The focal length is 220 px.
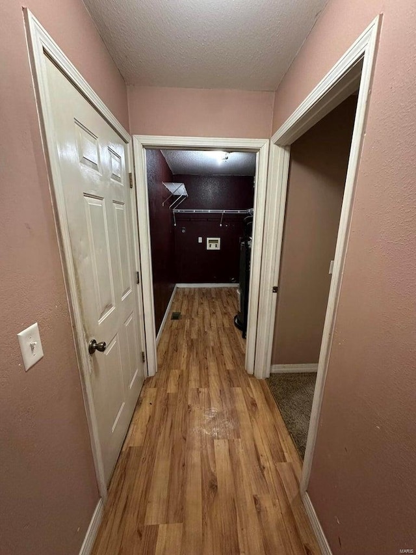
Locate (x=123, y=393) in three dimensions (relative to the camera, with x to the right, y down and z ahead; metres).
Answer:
(-0.58, 0.78, 1.48)

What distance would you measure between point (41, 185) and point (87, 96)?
59 centimetres

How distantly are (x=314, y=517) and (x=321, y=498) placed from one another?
5.8 inches

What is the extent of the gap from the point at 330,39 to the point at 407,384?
1345mm

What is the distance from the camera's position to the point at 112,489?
48.3 inches

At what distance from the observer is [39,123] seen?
0.71 m

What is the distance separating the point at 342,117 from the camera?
1.69 meters

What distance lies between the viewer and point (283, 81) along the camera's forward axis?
1.44 meters

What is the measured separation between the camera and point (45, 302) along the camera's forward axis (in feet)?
2.39

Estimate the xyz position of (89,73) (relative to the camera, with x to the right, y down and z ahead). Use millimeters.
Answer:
(-560, -960, 1032)

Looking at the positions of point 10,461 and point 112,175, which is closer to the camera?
point 10,461

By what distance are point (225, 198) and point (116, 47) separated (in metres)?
3.64

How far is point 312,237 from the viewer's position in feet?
6.18

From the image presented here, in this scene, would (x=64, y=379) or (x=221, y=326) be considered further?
(x=221, y=326)

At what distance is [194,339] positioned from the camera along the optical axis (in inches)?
111

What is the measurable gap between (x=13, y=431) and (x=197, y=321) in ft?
9.23

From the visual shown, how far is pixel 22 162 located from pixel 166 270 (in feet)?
9.99

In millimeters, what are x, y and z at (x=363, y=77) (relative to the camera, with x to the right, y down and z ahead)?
(523, -672, 734)

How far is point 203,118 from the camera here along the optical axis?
5.29 feet

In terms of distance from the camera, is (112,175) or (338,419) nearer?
(338,419)

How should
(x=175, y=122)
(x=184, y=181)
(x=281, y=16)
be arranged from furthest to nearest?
(x=184, y=181) > (x=175, y=122) > (x=281, y=16)

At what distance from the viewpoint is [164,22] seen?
1.06 m

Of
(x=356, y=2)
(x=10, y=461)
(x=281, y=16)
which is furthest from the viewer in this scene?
(x=281, y=16)
